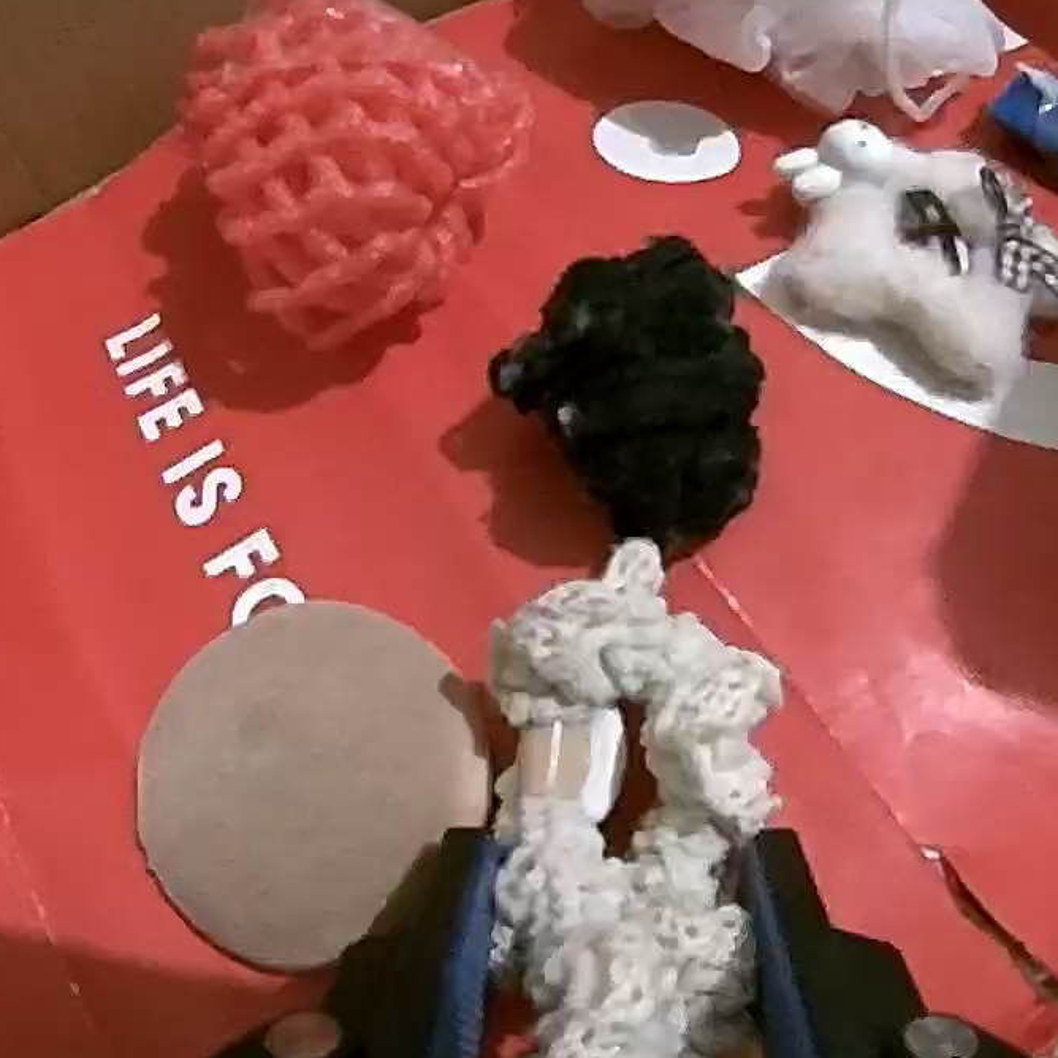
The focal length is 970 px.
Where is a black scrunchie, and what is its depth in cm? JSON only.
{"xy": [637, 393], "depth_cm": 12.9}
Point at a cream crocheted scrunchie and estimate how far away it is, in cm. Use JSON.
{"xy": [629, 940], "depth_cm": 9.5}
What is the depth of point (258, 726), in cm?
13.2
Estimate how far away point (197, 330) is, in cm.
17.3
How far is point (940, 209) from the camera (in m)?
0.165
